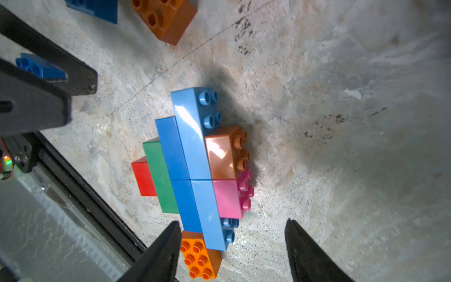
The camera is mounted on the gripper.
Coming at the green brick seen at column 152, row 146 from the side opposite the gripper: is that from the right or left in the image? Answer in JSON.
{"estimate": "left"}
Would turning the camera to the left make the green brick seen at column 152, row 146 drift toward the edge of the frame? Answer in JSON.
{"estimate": "no"}
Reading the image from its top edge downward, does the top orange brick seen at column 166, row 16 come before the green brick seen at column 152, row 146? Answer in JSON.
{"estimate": "yes"}
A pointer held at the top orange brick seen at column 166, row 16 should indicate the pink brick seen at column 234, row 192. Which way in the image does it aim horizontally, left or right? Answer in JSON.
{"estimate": "right"}
